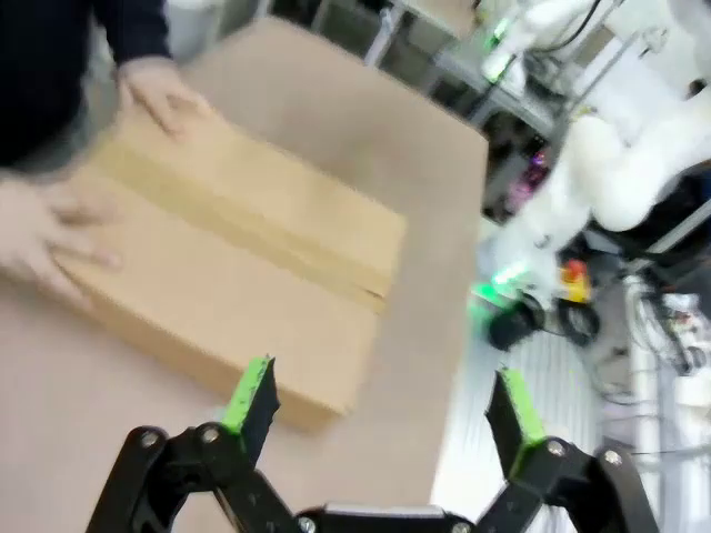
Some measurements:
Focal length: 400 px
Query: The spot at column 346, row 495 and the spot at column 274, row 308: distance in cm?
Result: 21.2
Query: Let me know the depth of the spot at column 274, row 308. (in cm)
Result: 35.9
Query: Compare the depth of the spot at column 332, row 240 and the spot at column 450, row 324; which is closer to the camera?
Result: spot at column 332, row 240
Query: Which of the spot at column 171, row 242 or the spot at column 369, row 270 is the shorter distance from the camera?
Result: spot at column 171, row 242
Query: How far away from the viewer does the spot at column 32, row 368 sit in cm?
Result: 32.6
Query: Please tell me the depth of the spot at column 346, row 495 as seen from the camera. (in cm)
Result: 37.8
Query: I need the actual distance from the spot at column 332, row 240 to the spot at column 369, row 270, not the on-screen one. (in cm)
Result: 5.0
